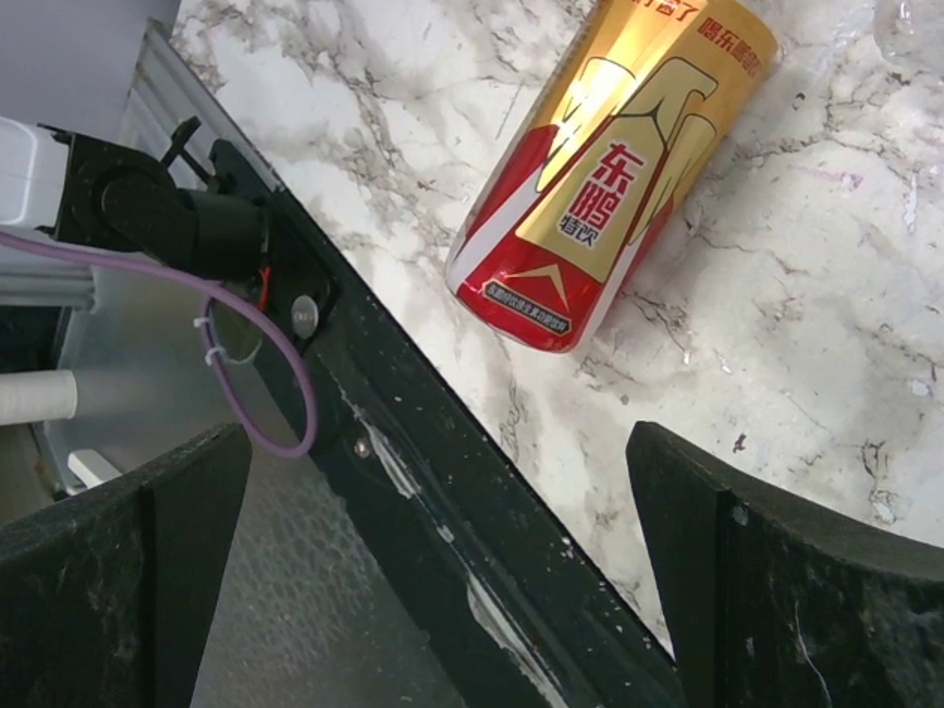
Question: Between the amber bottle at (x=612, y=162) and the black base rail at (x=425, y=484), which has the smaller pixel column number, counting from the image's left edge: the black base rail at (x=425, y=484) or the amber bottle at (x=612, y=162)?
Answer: The black base rail.

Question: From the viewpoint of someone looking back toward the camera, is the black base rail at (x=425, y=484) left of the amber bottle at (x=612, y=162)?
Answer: No.

